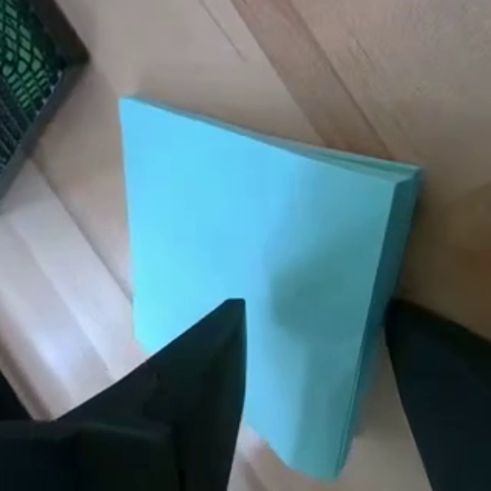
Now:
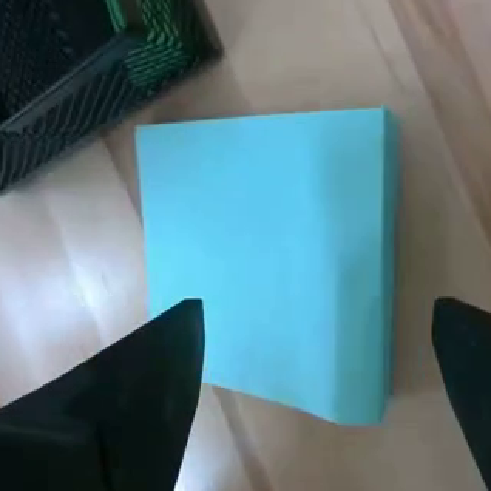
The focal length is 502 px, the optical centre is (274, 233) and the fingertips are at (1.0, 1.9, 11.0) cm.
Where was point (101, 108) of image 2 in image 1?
out of view
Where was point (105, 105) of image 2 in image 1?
out of view
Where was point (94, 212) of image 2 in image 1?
[51, 230]
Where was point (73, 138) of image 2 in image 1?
out of view
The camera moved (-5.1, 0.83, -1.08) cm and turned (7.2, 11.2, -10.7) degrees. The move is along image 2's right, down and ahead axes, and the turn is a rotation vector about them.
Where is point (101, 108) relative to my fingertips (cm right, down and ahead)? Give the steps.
In image 1: out of view, so can't triangulate
Estimated depth ≈ 13.9 cm
Right of the camera = (x − centre x) × depth ÷ focal length = (101 − 274) × 13.9 ÷ 502 = -4.8 cm
Down from the camera = (y − centre y) × depth ÷ focal length = (108 − 233) × 13.9 ÷ 502 = -3.5 cm
Offset = (right, down, depth) − fingertips = (-4.8, -3.5, 13.9) − (1.0, 1.9, 11.0) = (-5.8, -5.4, 2.9) cm
Between the fingers? no
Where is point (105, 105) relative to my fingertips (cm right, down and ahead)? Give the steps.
In image 1: out of view, so can't triangulate
Estimated depth ≈ 13.8 cm
Right of the camera = (x − centre x) × depth ÷ focal length = (105 − 274) × 13.8 ÷ 502 = -4.6 cm
Down from the camera = (y − centre y) × depth ÷ focal length = (105 − 233) × 13.8 ÷ 502 = -3.5 cm
Offset = (right, down, depth) − fingertips = (-4.6, -3.5, 13.8) − (1.0, 1.9, 11.0) = (-5.6, -5.4, 2.8) cm
Between the fingers? no
